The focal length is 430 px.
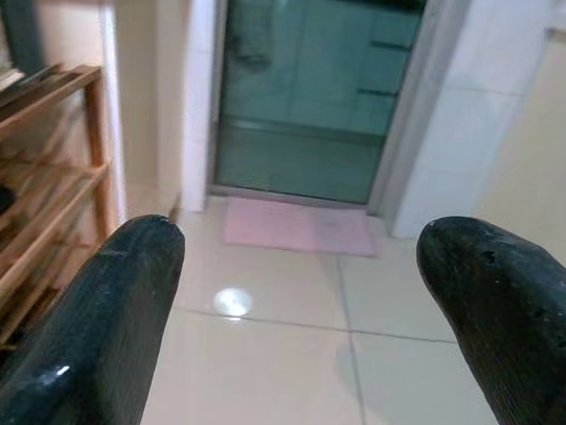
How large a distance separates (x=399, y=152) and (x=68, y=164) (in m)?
1.028

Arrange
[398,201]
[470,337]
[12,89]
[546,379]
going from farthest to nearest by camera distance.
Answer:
[398,201], [12,89], [470,337], [546,379]

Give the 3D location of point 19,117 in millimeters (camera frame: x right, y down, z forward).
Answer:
(-319, -114, 500)

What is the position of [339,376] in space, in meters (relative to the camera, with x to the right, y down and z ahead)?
(0.129, 0.378, 0.997)

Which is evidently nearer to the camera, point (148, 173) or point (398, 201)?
point (148, 173)

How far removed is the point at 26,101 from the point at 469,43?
1.078m

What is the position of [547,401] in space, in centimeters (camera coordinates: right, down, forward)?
(4.0, 2.8, 6.6)

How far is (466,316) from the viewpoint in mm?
89

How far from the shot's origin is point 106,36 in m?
0.690

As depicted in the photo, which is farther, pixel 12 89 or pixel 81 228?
pixel 81 228

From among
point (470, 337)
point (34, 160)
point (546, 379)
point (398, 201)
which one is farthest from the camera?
point (398, 201)

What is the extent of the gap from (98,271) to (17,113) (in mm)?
544

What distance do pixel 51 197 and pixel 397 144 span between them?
107.2cm

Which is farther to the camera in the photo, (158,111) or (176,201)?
(176,201)

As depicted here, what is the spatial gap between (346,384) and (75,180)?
0.722 meters

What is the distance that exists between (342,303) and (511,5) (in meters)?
0.891

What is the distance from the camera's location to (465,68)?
1.186 meters

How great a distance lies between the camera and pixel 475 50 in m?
1.160

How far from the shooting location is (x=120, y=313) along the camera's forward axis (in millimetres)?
63

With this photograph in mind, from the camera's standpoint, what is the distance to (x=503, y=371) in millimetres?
76

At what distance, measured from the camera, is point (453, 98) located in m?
1.228

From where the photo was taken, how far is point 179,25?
104.3 centimetres

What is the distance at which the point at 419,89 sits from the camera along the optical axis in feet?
4.344
